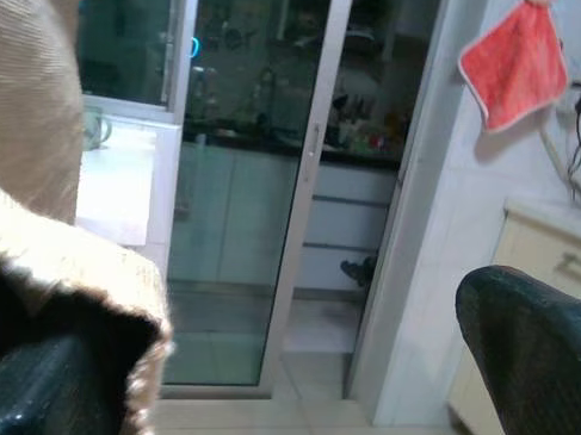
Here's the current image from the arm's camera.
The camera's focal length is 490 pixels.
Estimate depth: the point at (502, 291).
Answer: 0.088 m
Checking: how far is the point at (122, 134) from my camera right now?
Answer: 1.007 m
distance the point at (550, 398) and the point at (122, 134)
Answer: 1.033 m
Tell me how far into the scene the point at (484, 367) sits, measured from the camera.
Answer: 0.093 m
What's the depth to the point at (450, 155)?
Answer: 1.239 m
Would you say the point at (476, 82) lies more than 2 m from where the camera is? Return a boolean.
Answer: False
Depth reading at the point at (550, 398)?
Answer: 0.071 m
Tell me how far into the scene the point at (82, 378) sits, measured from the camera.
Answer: 0.066 m
